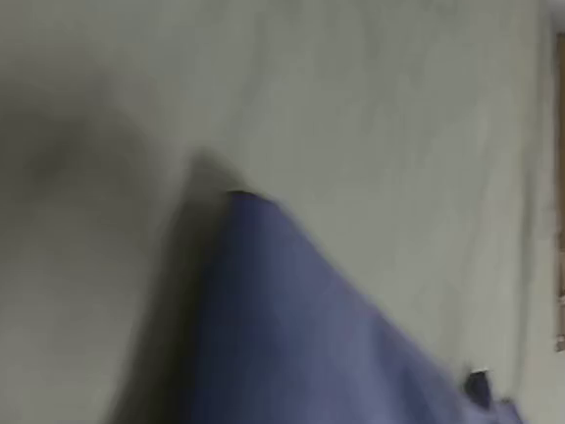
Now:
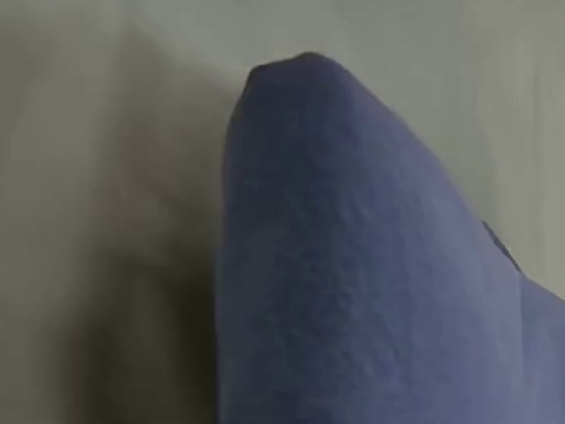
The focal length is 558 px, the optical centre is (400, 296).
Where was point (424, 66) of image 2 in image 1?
[415, 84]
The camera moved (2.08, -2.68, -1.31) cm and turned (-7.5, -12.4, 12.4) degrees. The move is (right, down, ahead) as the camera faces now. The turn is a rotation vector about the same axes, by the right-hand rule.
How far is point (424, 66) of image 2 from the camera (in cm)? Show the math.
Same point in image 1: (415, 84)
Lens distortion: too large to triangulate
Estimated depth ≈ 22.1 cm
